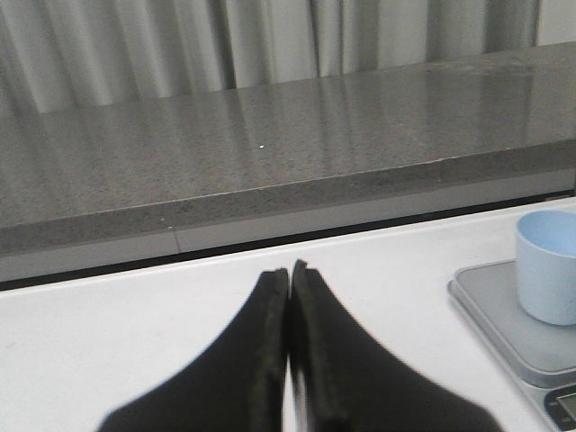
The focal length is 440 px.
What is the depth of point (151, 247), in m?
0.609
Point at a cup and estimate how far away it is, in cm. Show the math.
Position in the image: (544, 231)
Edge pixels: (545, 210), (545, 321)
Apparent size = 321 - 210 = 111 px
Actual size: about 9.8 cm
Depth = focal length * actual size / apparent size = 440 * 9.8 / 111 = 38.8 cm
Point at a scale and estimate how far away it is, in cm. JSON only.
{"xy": [535, 350], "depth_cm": 37.0}
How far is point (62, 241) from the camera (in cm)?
57.8
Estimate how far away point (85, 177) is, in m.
0.678
